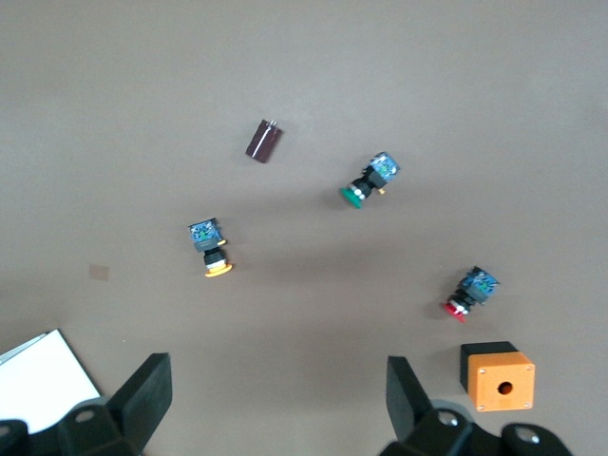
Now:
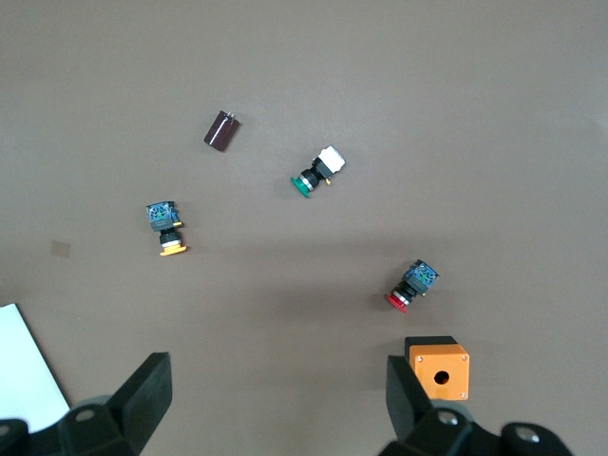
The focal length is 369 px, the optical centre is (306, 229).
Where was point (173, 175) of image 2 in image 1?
[213, 190]
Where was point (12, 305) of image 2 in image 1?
[55, 331]
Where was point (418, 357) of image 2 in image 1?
[481, 369]
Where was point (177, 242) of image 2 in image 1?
[222, 262]
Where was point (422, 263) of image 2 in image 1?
[481, 271]
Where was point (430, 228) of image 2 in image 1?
[489, 233]
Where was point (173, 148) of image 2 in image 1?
[211, 161]
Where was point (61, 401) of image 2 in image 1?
hidden
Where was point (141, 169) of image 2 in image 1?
[178, 185]
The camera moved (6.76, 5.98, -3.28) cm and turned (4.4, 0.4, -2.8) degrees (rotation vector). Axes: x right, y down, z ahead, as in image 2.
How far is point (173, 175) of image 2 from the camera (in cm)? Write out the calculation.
In image 1: (213, 190)
Lens distortion: small
Corrected for the turn = (213, 190) rotated by (-4.4, -0.4, 2.8) degrees = (212, 214)
Parallax in x = 212 - 173 = 39 px
Pixels from centre = 212 - 306 = -94 px
Depth = (focal length · move right - pixels from centre · move ahead) / parallax = (369 · 6.76 - (-94) · (-3.28)) / 39 = (2494.44 - 308.32) / 39 = 2186.12 / 39 = 56.1 cm
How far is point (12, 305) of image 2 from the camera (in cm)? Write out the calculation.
In image 1: (55, 331)
Lens distortion: small
Corrected for the turn = (55, 331) rotated by (-4.4, -0.4, 2.8) degrees = (40, 350)
Parallax in y = 350 - 305 = 45 px
Pixels from centre = 350 - 229 = 121 px
Depth = (focal length · move down - pixels from centre · move ahead) / parallax = (369 · 5.98 - 121 · (-3.28)) / 45 = (2206.62 - (-396.88)) / 45 = 2603.5 / 45 = 57.9 cm
